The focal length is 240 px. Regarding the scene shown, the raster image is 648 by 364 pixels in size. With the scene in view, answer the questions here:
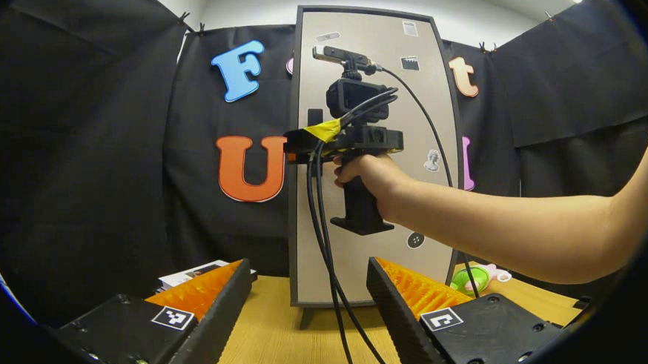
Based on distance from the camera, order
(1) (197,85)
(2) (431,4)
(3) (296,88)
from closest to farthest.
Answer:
(3) (296,88) → (1) (197,85) → (2) (431,4)

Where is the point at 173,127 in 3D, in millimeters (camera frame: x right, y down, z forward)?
(-638, -248, 836)

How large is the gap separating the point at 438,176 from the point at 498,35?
2023mm

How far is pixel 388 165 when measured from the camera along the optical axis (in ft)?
0.914

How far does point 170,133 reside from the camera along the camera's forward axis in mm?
831

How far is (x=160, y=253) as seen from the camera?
2.558 feet

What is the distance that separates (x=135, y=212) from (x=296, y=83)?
805mm

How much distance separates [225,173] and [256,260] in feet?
1.361

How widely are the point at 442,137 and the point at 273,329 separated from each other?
2.219 ft

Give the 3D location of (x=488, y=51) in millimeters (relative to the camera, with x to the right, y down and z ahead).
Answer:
(1061, -883, 1000)

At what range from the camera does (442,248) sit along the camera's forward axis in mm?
481

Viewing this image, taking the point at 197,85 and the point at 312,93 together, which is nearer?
the point at 312,93

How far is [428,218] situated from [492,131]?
114.5cm

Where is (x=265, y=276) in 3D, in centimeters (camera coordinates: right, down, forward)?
(-22.3, 43.0, 84.9)

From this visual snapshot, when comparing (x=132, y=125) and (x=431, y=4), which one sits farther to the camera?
(x=431, y=4)

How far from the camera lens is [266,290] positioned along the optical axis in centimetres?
73.5

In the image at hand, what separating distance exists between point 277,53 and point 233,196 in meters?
0.777

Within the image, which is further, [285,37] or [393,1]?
[393,1]

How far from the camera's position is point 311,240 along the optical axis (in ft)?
1.556

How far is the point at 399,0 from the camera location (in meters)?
1.274

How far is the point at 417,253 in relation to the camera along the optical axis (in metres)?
0.481

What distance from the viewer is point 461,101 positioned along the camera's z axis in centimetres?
99.5

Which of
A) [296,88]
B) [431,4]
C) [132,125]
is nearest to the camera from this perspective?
[296,88]
